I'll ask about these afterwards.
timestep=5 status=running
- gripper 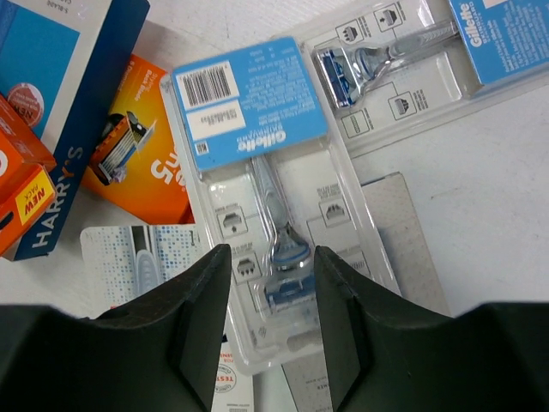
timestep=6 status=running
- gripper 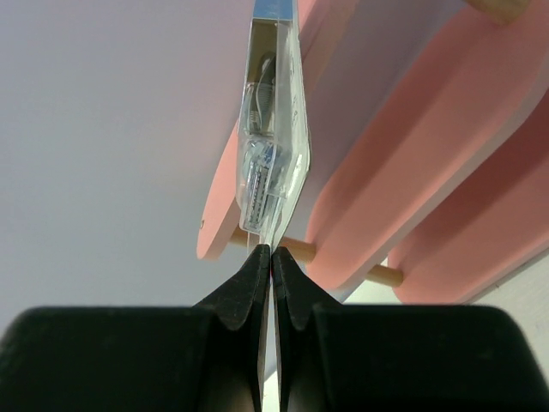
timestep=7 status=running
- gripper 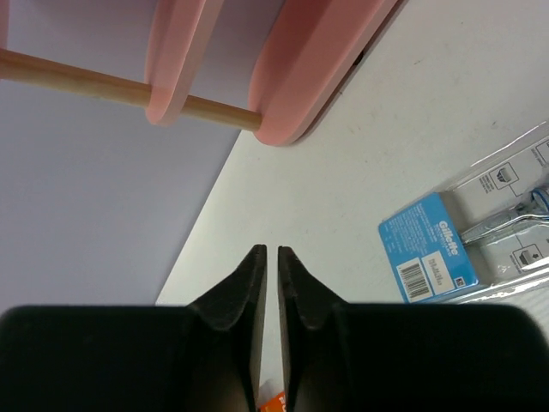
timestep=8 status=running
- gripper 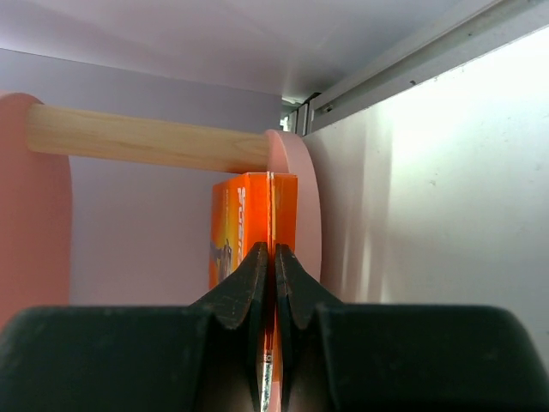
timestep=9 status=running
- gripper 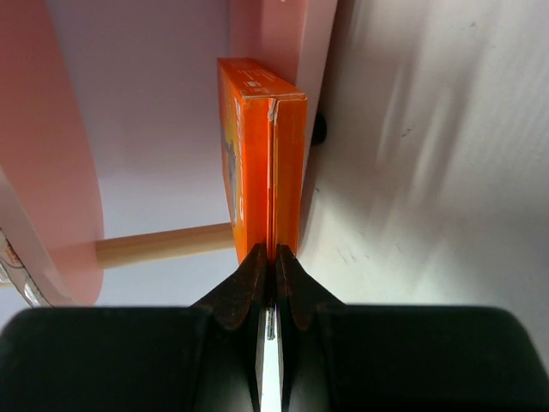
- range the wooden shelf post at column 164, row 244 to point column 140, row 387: 332 mm
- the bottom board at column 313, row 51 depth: 179 mm
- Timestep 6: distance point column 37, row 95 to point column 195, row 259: 358 mm
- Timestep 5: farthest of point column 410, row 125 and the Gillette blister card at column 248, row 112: Point column 410, row 125
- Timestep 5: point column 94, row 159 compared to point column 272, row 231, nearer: Point column 272, row 231
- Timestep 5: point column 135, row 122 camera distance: 233 mm
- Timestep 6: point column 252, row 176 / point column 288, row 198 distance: 28 mm
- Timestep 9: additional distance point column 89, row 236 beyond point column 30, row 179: 115 mm
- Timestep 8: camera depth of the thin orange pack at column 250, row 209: 142 mm
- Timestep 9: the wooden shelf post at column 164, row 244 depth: 345 mm
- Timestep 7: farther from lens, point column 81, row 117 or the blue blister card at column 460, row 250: Point column 81, row 117
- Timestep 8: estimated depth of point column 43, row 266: 254 mm
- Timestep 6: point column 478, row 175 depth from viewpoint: 473 mm
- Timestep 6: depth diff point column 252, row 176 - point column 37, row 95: -265 mm
